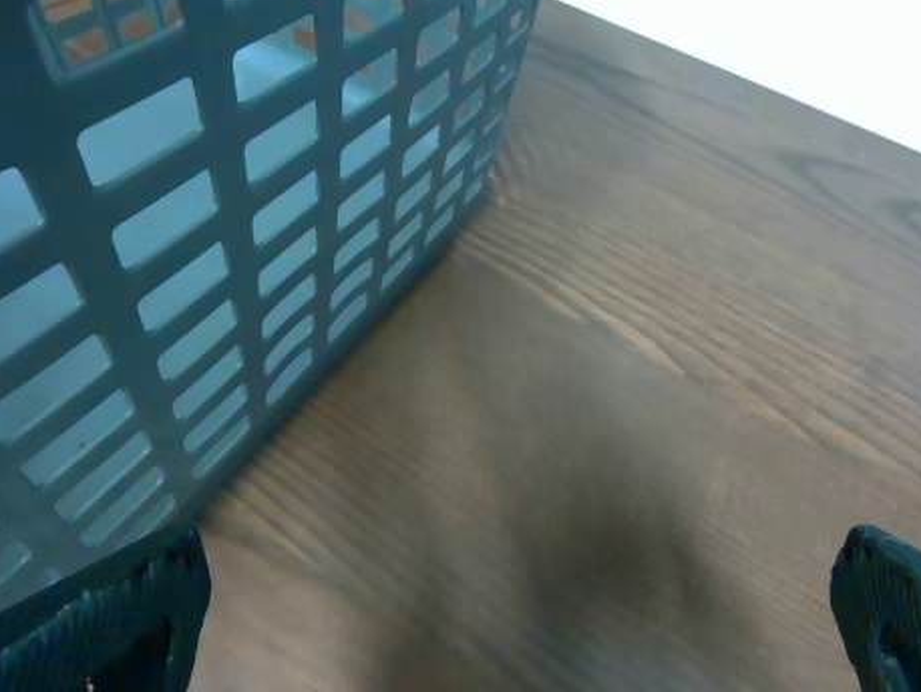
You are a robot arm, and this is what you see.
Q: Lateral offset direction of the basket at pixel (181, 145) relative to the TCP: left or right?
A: left
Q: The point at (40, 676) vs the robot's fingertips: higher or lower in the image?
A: lower
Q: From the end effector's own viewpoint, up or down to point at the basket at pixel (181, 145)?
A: up
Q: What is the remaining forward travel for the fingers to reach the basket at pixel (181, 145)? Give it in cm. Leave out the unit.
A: 6.4
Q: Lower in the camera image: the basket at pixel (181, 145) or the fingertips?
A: the fingertips
